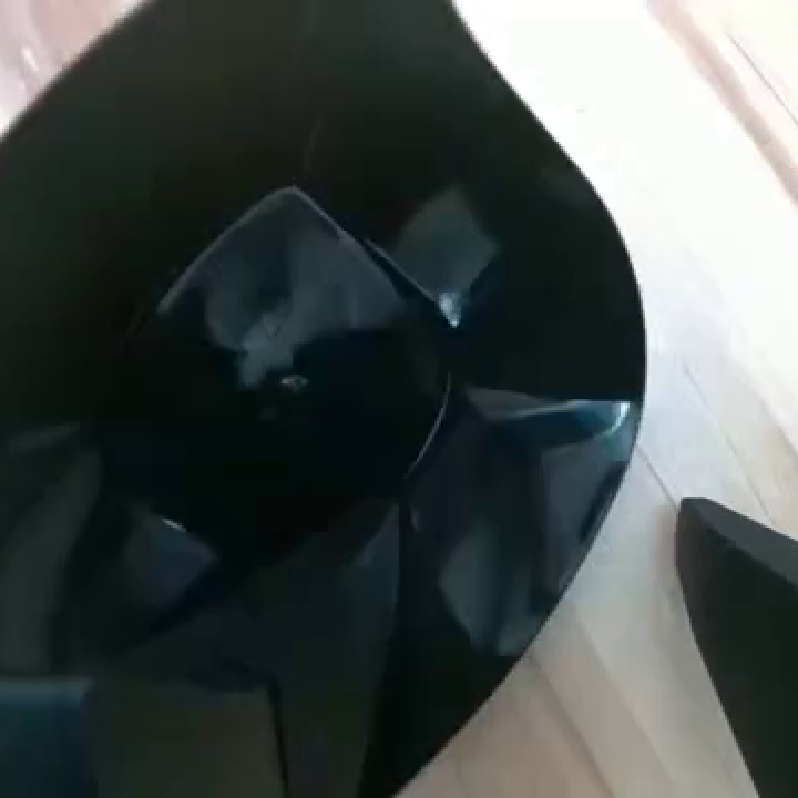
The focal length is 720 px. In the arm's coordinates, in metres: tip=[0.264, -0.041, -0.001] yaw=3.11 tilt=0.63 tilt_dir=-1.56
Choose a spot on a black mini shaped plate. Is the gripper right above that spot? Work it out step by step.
Black mini shaped plate: at (309, 568)
Spot straight below the gripper: (537, 530)
Offset right in the image ≈ -0.028 m
Offset up in the image ≈ -0.008 m
Image right, in the arm's axes = (cos(yaw), sin(yaw)) = (cos(3.11), sin(3.11)) = (-1.000, 0.032)
Image up, in the arm's axes = (-sin(yaw), cos(yaw)) = (-0.032, -1.000)
Move = offset right × image right + offset up × image up = -0.028 × (-1.000, 0.032) + (-0.008) × (-0.032, -1.000) = (0.028, 0.007) m
Target = tip + move = (0.264, -0.041) + (0.028, 0.007) = (0.292, -0.034) m
Distance to move = √(0.028² + 0.007²) = 0.029 m
Lined up (within 0.02 m)? 0.029 ≥ 0.02, so no
